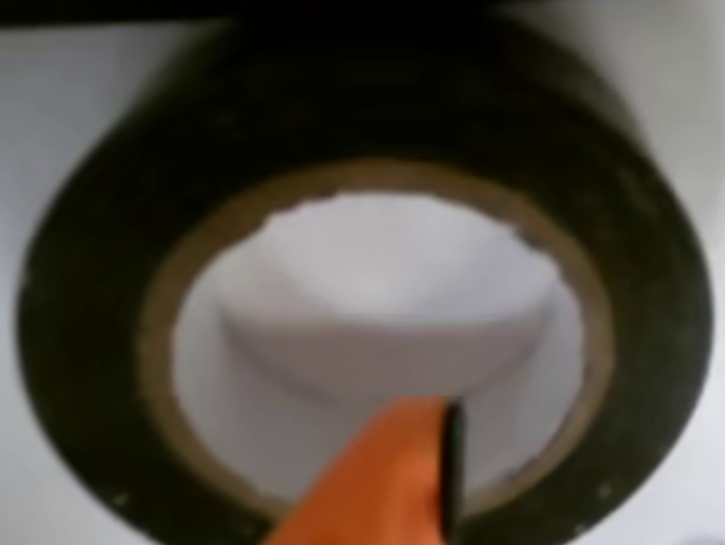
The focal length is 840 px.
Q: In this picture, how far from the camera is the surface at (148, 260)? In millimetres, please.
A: 76 mm
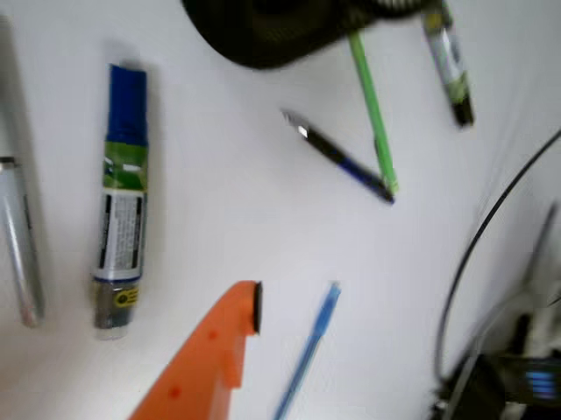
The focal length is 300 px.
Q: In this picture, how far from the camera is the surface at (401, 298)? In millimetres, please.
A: 330 mm
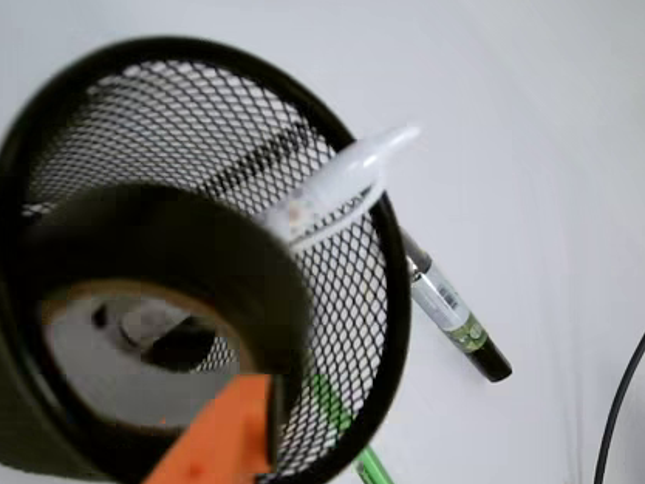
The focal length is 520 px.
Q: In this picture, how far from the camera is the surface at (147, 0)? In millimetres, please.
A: 233 mm
